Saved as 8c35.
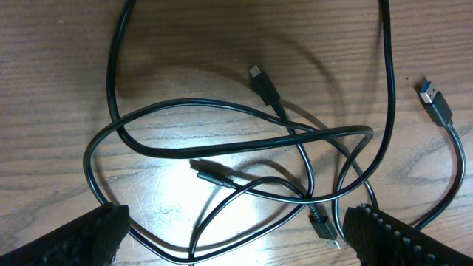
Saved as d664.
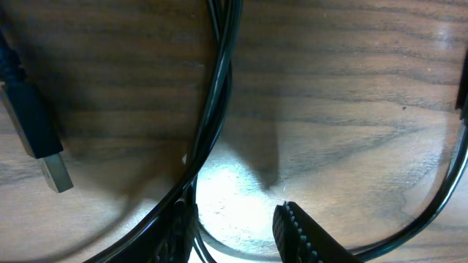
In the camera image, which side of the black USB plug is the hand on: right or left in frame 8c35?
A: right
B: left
B
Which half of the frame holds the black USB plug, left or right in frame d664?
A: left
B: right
A
